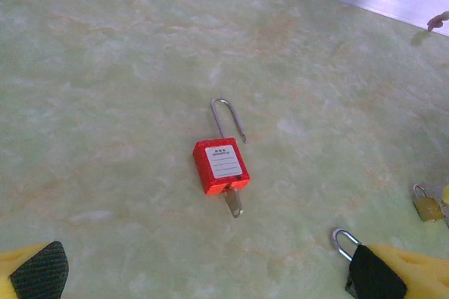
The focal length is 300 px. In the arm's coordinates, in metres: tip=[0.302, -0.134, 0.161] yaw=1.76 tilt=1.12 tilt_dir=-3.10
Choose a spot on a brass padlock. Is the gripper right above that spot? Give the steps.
Brass padlock: at (426, 207)
Spot straight below the gripper: (149, 297)
Error right in the image ≈ 0.286 m
Error up in the image ≈ 0.101 m
Image right, in the arm's axes = (cos(yaw), sin(yaw)) = (cos(1.76), sin(1.76)) = (-0.188, 0.982)
Image up, in the arm's axes = (-sin(yaw), cos(yaw)) = (-0.982, -0.188)
Move = error right × image right + error up × image up = 0.286 × (-0.188, 0.982) + 0.101 × (-0.982, -0.188) = (-0.153, 0.262) m
Goal = tip + move = (0.302, -0.134) + (-0.153, 0.262) = (0.149, 0.128) m
Distance to move = √((-0.153)² + 0.262²) = 0.303 m
Lined up (within 0.02 m)? 0.303 ≥ 0.02, so no
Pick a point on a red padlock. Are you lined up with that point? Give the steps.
Red padlock: at (222, 166)
Spot straight below the gripper: (149, 297)
Error right in the image ≈ 0.047 m
Error up in the image ≈ 0.103 m
Image right, in the arm's axes = (cos(yaw), sin(yaw)) = (cos(1.76), sin(1.76)) = (-0.188, 0.982)
Image up, in the arm's axes = (-sin(yaw), cos(yaw)) = (-0.982, -0.188)
Move = error right × image right + error up × image up = 0.047 × (-0.188, 0.982) + 0.103 × (-0.982, -0.188) = (-0.110, 0.027) m
Goal = tip + move = (0.302, -0.134) + (-0.110, 0.027) = (0.192, -0.107) m
Distance to move = √((-0.110)² + 0.027²) = 0.113 m
Lined up (within 0.02 m)? 0.113 ≥ 0.02, so no
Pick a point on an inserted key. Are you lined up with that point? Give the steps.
Inserted key: at (233, 203)
Spot straight below the gripper: (149, 297)
Error right in the image ≈ 0.063 m
Error up in the image ≈ 0.078 m
Image right, in the arm's axes = (cos(yaw), sin(yaw)) = (cos(1.76), sin(1.76)) = (-0.188, 0.982)
Image up, in the arm's axes = (-sin(yaw), cos(yaw)) = (-0.982, -0.188)
Move = error right × image right + error up × image up = 0.063 × (-0.188, 0.982) + 0.078 × (-0.982, -0.188) = (-0.088, 0.047) m
Goal = tip + move = (0.302, -0.134) + (-0.088, 0.047) = (0.214, -0.087) m
Distance to move = √((-0.088)² + 0.047²) = 0.100 m
Lined up (within 0.02 m)? 0.100 ≥ 0.02, so no
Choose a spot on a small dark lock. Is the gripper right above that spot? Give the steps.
Small dark lock: at (343, 241)
Spot straight below the gripper: (149, 297)
Error right in the image ≈ 0.176 m
Error up in the image ≈ 0.057 m
Image right, in the arm's axes = (cos(yaw), sin(yaw)) = (cos(1.76), sin(1.76)) = (-0.188, 0.982)
Image up, in the arm's axes = (-sin(yaw), cos(yaw)) = (-0.982, -0.188)
Move = error right × image right + error up × image up = 0.176 × (-0.188, 0.982) + 0.057 × (-0.982, -0.188) = (-0.089, 0.162) m
Goal = tip + move = (0.302, -0.134) + (-0.089, 0.162) = (0.213, 0.028) m
Distance to move = √((-0.089)² + 0.162²) = 0.185 m
Lined up (within 0.02 m)? 0.185 ≥ 0.02, so no
